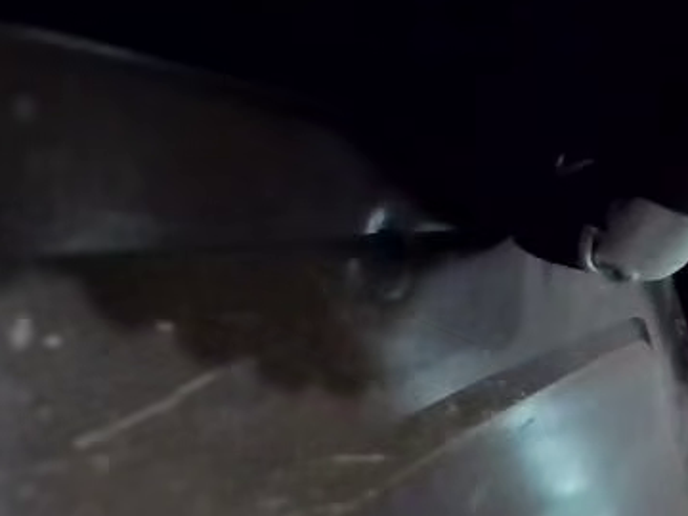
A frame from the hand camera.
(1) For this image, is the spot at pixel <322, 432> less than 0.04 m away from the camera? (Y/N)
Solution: N
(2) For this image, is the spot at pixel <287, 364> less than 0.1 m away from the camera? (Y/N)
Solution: Y
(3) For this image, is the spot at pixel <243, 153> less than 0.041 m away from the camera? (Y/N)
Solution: N
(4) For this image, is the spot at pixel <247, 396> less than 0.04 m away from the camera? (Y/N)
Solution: N
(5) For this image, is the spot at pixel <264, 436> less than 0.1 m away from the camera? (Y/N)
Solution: Y
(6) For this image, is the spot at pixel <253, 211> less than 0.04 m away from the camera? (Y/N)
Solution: N
